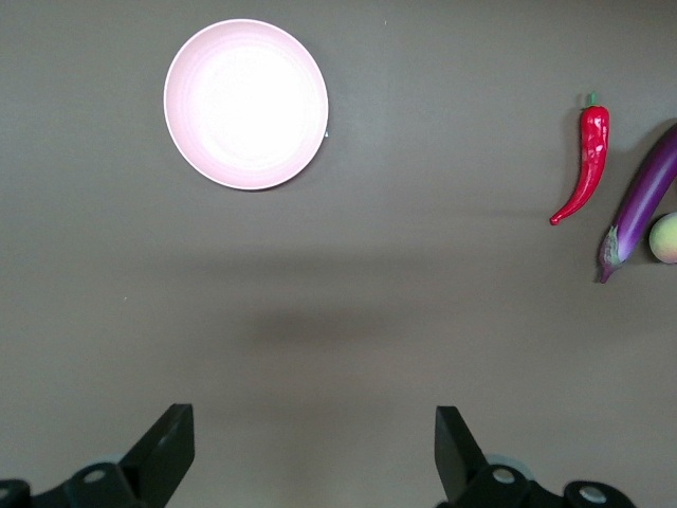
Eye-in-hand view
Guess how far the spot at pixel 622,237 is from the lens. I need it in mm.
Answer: 554 mm, roughly.
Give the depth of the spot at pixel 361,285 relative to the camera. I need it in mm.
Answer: It's 570 mm away.
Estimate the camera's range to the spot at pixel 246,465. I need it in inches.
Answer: The spot at pixel 246,465 sits about 24.2 in away.
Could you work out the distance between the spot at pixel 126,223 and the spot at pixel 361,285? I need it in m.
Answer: Looks like 0.323 m.
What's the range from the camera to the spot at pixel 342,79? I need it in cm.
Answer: I'd estimate 51.7 cm.
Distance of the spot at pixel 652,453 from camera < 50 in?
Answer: Yep.
